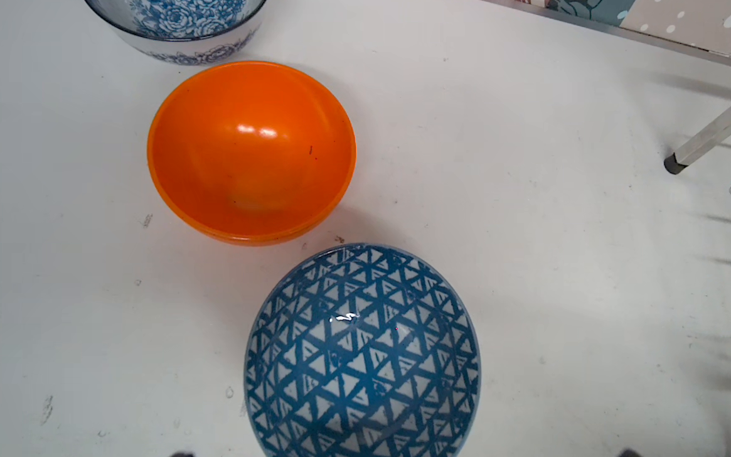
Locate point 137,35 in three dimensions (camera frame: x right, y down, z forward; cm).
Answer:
(-13.7, -11.0, 27.1)

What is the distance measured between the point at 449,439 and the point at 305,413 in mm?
79

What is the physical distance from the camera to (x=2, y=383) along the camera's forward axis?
239mm

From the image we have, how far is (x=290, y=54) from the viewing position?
0.348 m

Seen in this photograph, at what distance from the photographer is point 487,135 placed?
343 millimetres

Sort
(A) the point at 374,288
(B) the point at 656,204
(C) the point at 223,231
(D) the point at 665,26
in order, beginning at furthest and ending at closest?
1. (D) the point at 665,26
2. (B) the point at 656,204
3. (A) the point at 374,288
4. (C) the point at 223,231

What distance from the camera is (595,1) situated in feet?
1.423

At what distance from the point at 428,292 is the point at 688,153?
10.78 inches

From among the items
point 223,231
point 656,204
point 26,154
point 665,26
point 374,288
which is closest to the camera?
point 223,231

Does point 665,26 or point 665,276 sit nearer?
point 665,276

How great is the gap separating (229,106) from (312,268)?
118 mm

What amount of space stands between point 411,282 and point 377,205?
81mm

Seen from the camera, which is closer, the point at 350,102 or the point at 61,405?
the point at 61,405

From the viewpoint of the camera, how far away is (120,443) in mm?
234

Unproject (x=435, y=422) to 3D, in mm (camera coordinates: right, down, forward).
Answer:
(38, 96, 222)

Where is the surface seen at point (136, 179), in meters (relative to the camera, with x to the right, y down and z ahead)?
(-0.148, -0.030, 0.292)

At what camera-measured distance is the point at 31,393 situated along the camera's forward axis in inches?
9.40

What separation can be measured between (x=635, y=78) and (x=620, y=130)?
71mm

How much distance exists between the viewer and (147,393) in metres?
0.244

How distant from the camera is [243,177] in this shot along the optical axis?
28.5cm

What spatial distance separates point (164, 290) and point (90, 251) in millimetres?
50

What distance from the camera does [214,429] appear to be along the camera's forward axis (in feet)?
0.788
